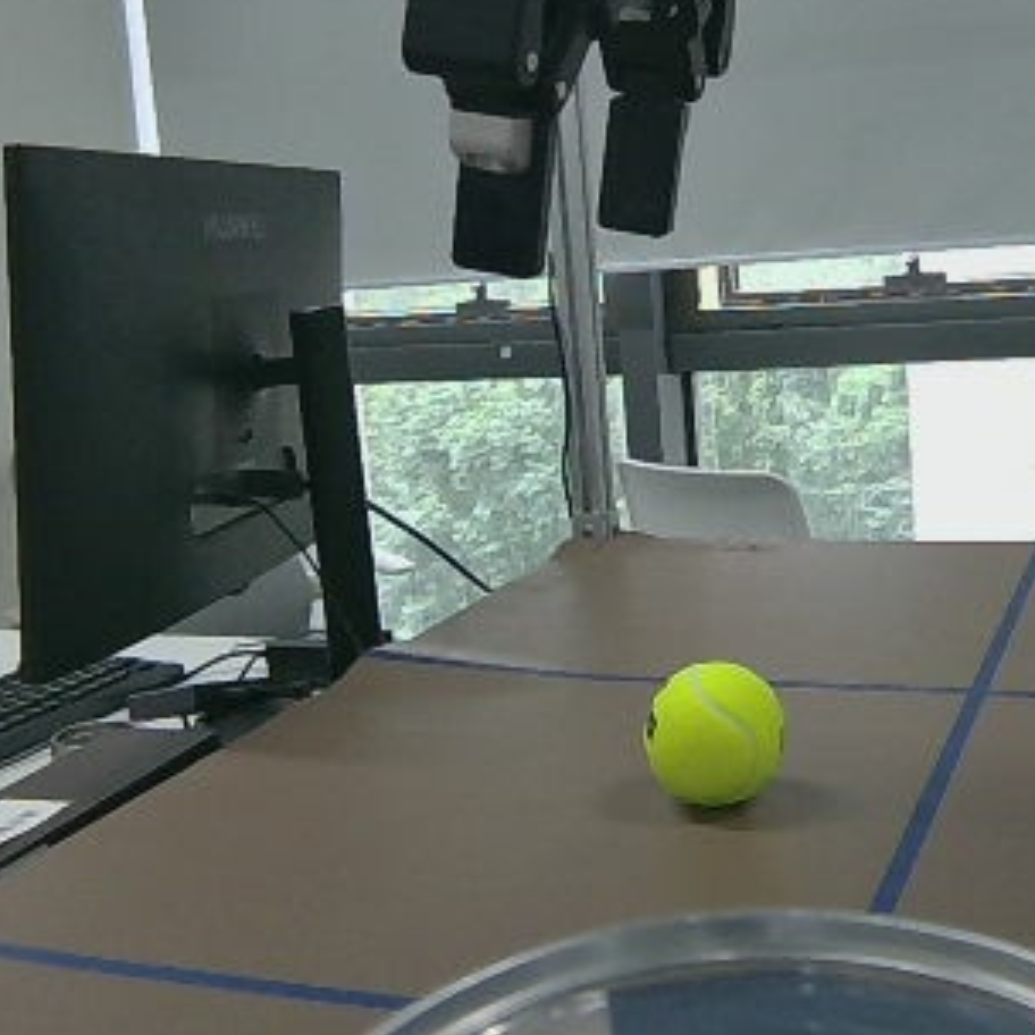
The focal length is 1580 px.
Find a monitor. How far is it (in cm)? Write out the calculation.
Position in the image: (182, 376)
Endpoints: (185, 162), (200, 611)
Apparent size = sqrt((200 - 185)^2 + (611 - 162)^2) = 449 px
Real size: about 31.2 cm
Distance from the camera = focal length * real size / apparent size = 1580 * 31.2 / 449 = 109.8 cm
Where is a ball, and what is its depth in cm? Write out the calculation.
Position in the image: (720, 716)
Endpoints: (713, 662), (713, 805)
Apparent size = 805 - 662 = 143 px
Real size: about 6.6 cm
Distance from the camera = focal length * real size / apparent size = 1580 * 6.6 / 143 = 72.9 cm
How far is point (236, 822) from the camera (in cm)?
77.4
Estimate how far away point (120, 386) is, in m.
1.001
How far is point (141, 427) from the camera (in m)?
1.025
